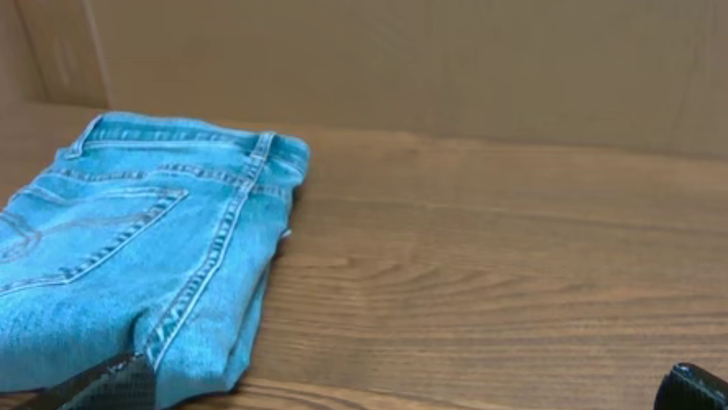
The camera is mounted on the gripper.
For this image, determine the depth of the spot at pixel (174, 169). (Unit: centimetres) The spot at pixel (174, 169) sits 42.9 centimetres from the camera.
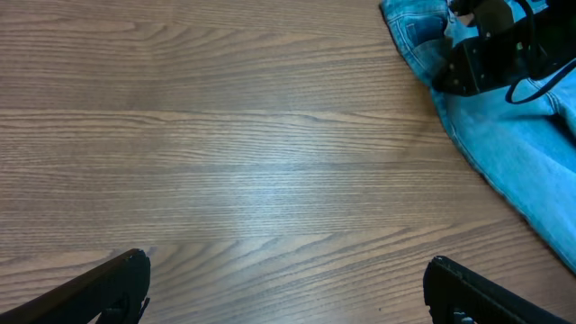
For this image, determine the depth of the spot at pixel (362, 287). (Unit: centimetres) The spot at pixel (362, 287) sits 36.0 centimetres from the camera.
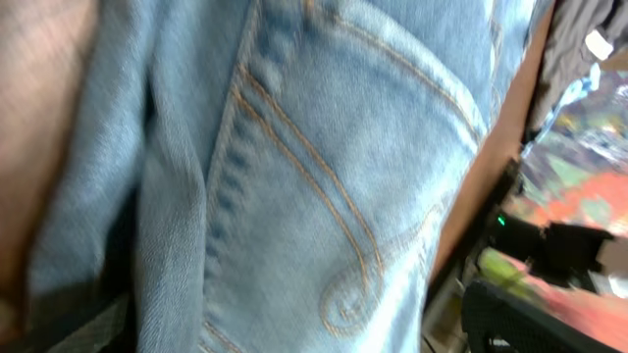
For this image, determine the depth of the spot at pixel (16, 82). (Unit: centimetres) The spot at pixel (16, 82) sits 6.9 centimetres from the camera.
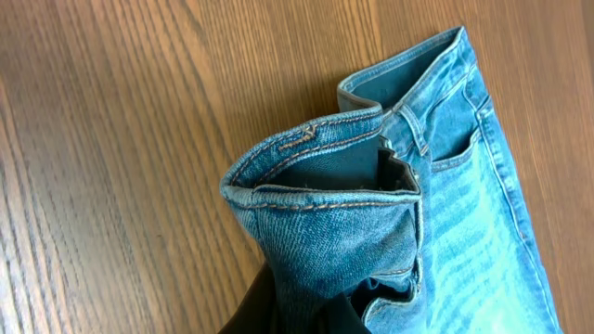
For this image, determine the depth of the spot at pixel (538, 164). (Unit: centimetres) The spot at pixel (538, 164) sits 37.9 centimetres from the camera.
